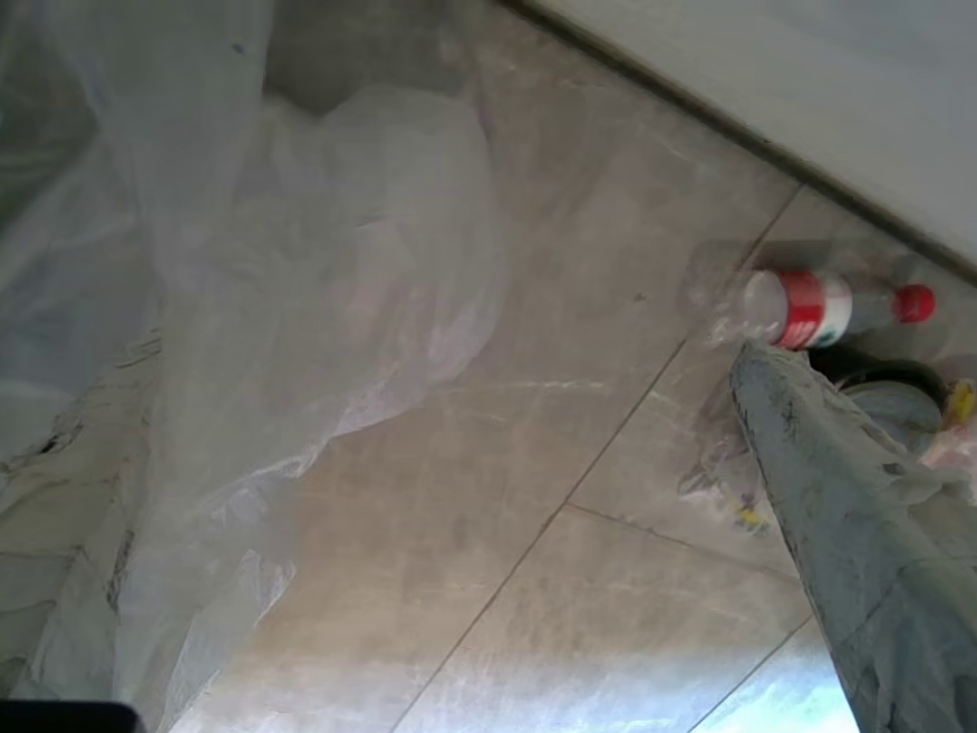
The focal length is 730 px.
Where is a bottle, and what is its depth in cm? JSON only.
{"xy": [795, 308], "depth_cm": 59.9}
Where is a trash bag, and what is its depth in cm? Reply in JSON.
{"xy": [136, 210], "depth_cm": 49.1}
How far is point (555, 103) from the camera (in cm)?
51.2
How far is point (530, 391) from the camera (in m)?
0.641
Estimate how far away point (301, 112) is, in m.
0.477
